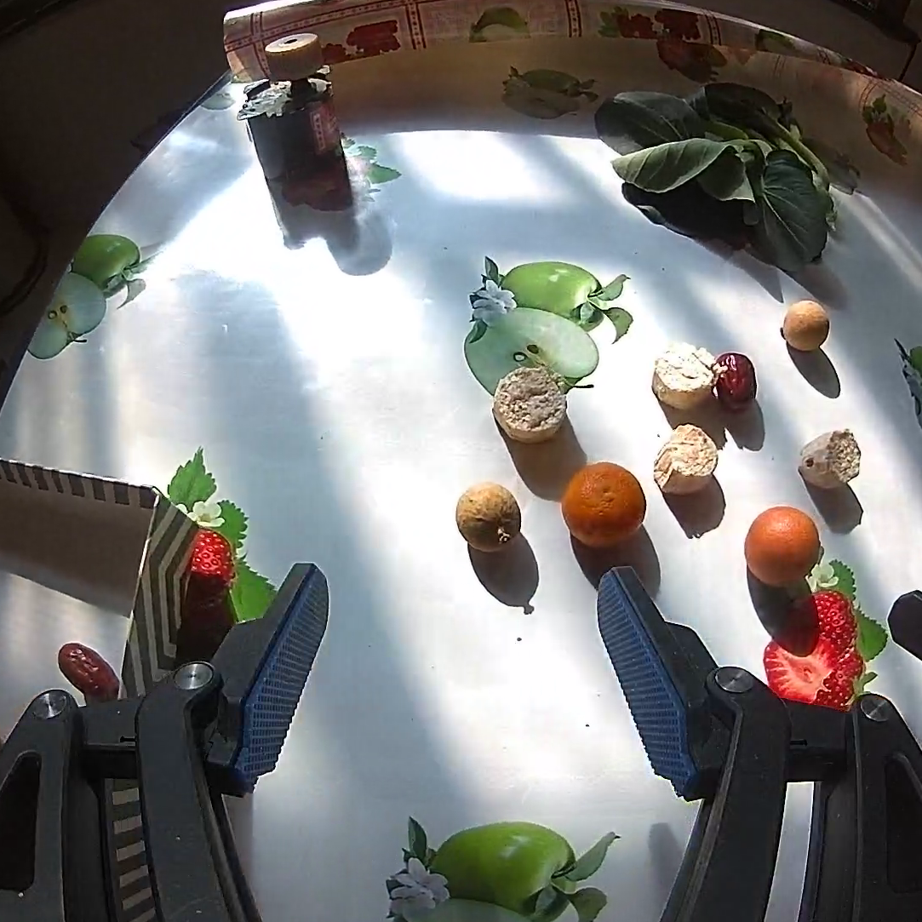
Which edge of the photo, left or right, is the red date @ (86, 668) nearer to? left
If the small tan fruit @ (489, 511) and the red date were packed into a tray keeping their left-to-right order from the photo, which end would the small tan fruit @ (489, 511) go in, left or right? right
Reading the image line by line, starting at the top like a page of text, which of the red date or the small tan fruit @ (489, 511) comes earlier? the small tan fruit
